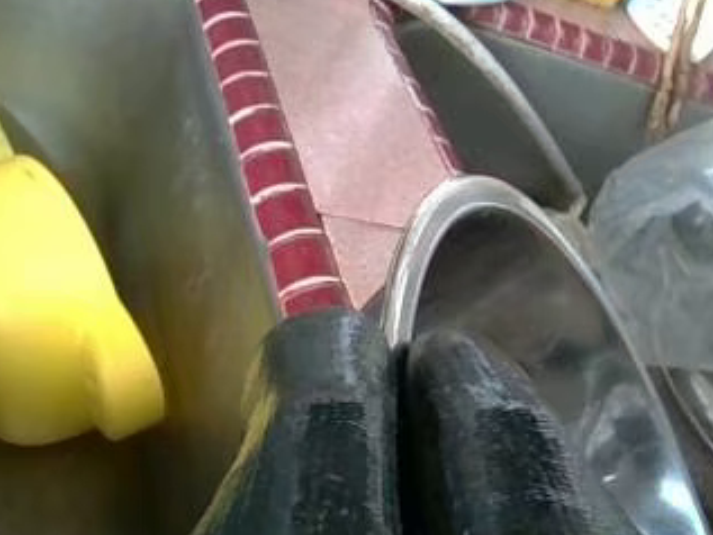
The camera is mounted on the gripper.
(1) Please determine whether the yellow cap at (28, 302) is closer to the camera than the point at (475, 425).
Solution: no
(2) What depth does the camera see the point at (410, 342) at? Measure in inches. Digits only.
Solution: 4.0
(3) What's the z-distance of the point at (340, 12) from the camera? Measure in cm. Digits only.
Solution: 38.1
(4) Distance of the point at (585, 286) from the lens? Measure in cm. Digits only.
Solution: 17.4
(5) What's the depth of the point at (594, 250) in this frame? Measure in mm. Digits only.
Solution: 511
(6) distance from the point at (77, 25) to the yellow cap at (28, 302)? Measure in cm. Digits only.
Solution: 15.3
